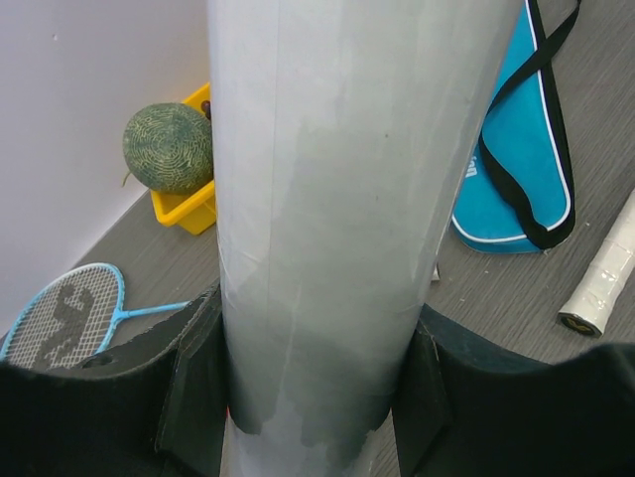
* **depth of the tube @ (327,199):** 7.0 cm
* **distant one of the spot at (451,238), the spot at (355,240):** the spot at (451,238)
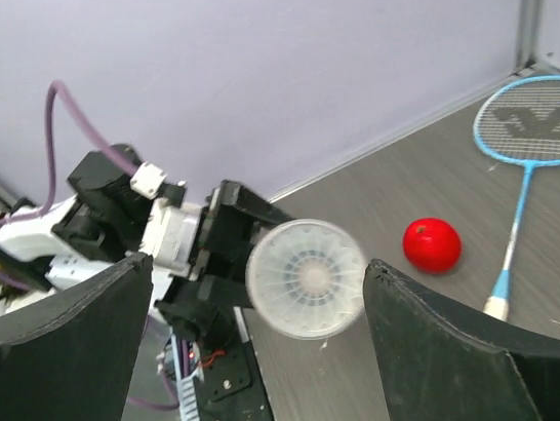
* **depth of the spot at (482,41):** 80.2 cm
* **distant one of the spot at (482,37), the shuttlecock @ (308,276):** the spot at (482,37)
